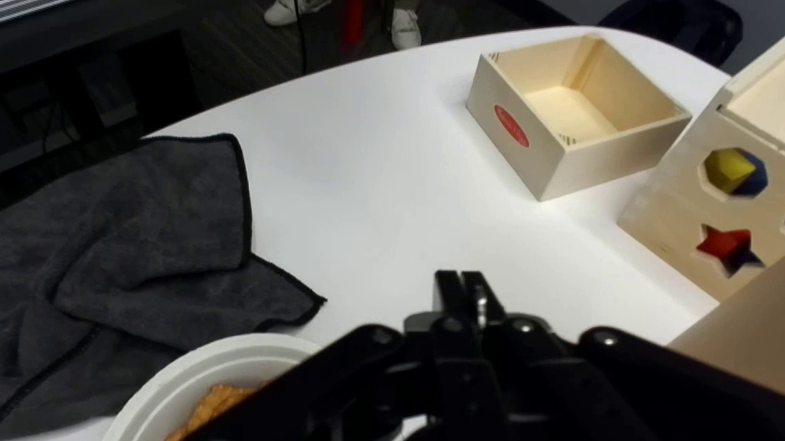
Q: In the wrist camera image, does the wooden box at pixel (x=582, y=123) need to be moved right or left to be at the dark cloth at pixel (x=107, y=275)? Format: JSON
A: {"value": "left"}
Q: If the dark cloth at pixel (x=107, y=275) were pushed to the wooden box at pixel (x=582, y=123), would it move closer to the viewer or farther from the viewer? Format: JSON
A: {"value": "farther"}
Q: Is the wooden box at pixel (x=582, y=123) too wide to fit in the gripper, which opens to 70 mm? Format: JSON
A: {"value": true}
